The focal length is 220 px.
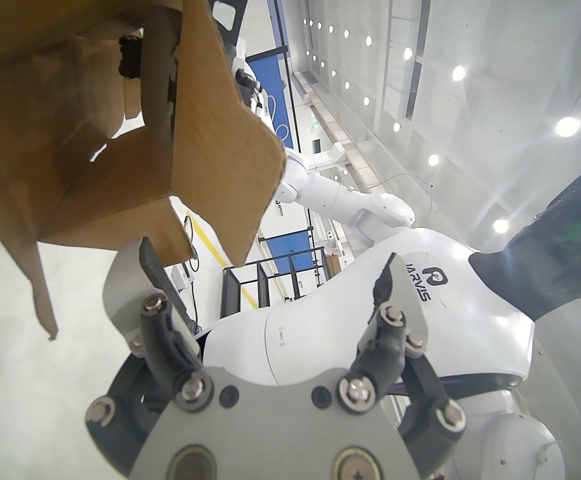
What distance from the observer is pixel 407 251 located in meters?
0.374

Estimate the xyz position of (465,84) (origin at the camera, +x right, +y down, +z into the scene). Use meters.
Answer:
(2.609, -2.205, 2.768)

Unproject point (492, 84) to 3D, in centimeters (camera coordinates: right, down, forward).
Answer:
(271.4, -201.4, 245.5)

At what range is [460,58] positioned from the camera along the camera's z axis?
2691 mm

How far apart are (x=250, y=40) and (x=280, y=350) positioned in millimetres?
2994

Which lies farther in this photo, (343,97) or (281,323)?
(343,97)

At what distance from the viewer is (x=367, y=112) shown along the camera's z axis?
5102 mm

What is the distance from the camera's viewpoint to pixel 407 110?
407.6 centimetres

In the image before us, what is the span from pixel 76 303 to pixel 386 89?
573.9 centimetres

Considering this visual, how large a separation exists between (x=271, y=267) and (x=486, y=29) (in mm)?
4192

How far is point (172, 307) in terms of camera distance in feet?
0.266

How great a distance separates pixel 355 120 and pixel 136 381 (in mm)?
6865

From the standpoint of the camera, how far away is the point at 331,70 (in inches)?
223.02

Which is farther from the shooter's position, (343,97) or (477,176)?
(343,97)

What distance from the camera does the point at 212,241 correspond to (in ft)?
7.457

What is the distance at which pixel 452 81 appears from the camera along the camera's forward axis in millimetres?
2922

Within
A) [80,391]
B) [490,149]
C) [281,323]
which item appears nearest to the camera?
[80,391]

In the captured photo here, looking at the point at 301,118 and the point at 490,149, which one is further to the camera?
the point at 301,118

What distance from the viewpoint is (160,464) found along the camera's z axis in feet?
0.149

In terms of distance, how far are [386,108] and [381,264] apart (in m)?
5.467

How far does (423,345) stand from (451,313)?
0.977 ft

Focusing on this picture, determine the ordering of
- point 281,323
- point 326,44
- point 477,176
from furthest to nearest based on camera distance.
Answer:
point 326,44 > point 477,176 > point 281,323

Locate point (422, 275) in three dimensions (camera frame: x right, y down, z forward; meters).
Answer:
(0.226, 0.049, 0.331)
